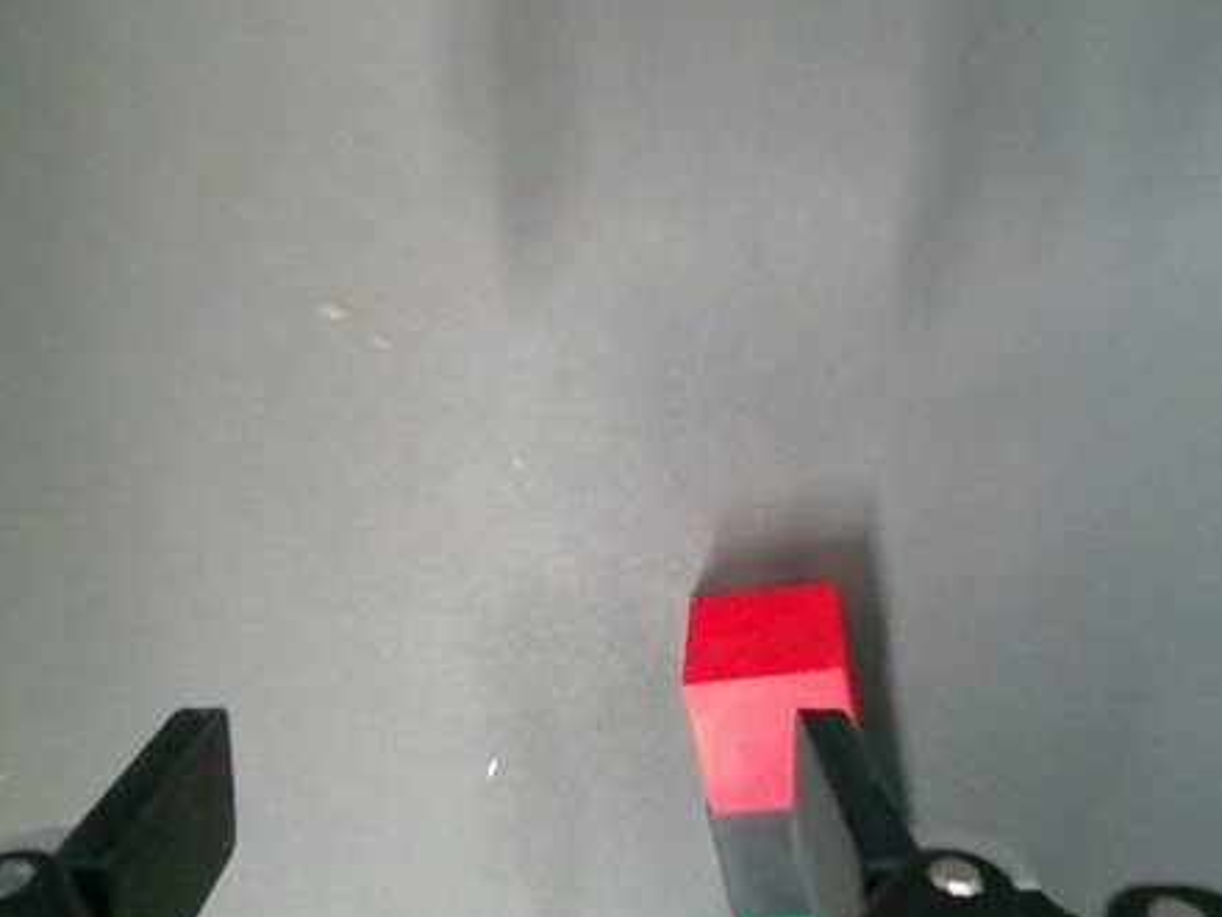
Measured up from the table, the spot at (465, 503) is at 0.0 cm.
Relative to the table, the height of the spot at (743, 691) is 3.7 cm.
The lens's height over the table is 23.1 cm.
